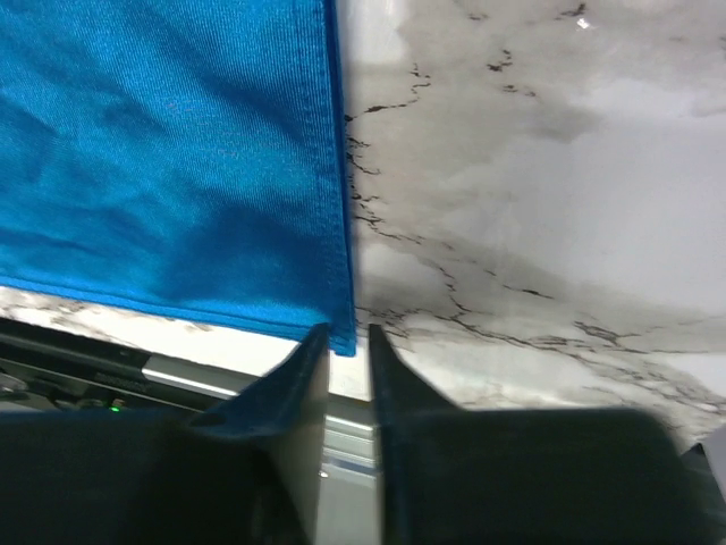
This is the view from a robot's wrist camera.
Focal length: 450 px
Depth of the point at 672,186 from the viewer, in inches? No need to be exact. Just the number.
4
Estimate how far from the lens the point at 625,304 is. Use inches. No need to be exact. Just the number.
5
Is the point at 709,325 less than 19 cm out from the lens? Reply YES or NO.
YES
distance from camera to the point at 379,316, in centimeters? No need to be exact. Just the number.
15
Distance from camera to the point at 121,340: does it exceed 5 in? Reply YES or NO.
YES
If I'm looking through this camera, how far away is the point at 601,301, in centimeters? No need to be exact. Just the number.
12
